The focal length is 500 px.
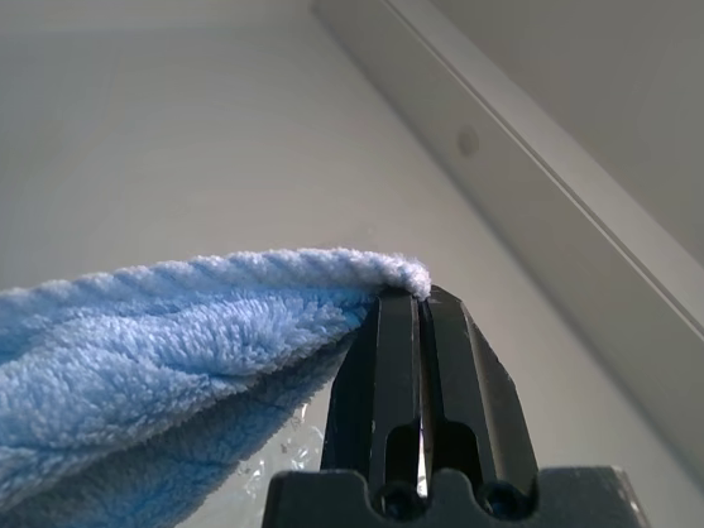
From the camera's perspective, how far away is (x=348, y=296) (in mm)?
119

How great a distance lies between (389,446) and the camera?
0.08 metres

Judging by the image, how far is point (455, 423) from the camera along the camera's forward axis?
8.0 cm

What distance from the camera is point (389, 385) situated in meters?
0.09

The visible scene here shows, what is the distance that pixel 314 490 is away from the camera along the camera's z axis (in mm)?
64

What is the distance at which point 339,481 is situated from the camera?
0.07m
